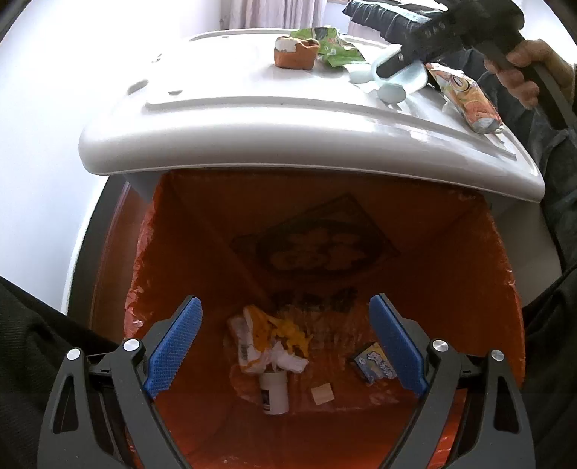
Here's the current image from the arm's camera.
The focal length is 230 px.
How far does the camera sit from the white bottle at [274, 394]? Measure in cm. 31.3 centimeters
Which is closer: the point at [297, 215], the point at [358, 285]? the point at [297, 215]
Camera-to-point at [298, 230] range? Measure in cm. 25.4 centimeters
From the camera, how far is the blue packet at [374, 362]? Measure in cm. 34.3 centimeters
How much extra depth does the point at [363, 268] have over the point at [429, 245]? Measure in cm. 5.9 centimeters
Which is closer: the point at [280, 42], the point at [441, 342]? the point at [441, 342]
